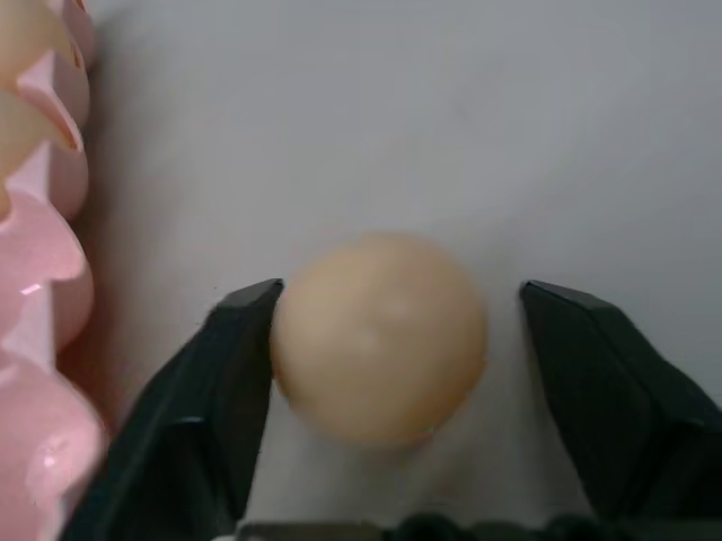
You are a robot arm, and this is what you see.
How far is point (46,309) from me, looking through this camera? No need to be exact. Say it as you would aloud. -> ten centimetres
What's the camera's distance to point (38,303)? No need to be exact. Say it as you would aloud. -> ten centimetres
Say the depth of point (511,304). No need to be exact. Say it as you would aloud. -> ten centimetres
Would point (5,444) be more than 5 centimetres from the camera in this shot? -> yes
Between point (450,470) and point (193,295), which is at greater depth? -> point (193,295)
